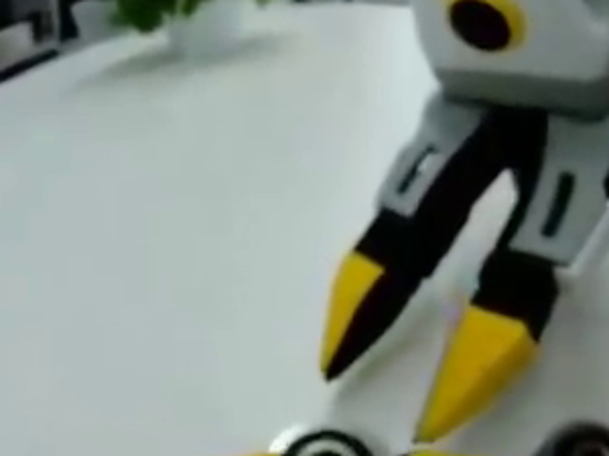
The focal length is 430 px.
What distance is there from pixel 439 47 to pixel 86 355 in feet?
0.667

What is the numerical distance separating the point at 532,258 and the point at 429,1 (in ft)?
0.305

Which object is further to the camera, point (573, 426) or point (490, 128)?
point (490, 128)

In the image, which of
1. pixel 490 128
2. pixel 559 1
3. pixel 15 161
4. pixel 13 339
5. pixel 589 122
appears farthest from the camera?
pixel 15 161

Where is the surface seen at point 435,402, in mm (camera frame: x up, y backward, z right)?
(-53, -119, 39)

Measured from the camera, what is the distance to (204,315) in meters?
0.203

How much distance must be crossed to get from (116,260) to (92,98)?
435mm

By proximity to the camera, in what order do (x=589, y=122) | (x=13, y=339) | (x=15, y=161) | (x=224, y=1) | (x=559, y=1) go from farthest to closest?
1. (x=224, y=1)
2. (x=15, y=161)
3. (x=13, y=339)
4. (x=589, y=122)
5. (x=559, y=1)

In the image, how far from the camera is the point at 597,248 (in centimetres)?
11.4

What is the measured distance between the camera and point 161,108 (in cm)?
48.2

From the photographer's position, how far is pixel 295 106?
1.490 feet

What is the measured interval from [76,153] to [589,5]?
0.432 metres

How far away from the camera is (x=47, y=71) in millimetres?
853

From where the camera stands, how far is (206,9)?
666mm

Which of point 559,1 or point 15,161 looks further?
point 15,161

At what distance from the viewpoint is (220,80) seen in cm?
56.9

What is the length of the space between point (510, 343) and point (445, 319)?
0.272 feet

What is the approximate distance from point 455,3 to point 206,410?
17.6 cm

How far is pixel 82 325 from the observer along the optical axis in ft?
0.650

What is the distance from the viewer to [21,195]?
0.325 metres

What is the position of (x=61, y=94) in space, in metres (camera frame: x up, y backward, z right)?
(0.228, -0.619, -0.408)

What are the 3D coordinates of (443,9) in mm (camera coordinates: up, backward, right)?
(76, -129, 46)

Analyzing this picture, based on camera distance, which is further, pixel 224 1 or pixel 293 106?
pixel 224 1
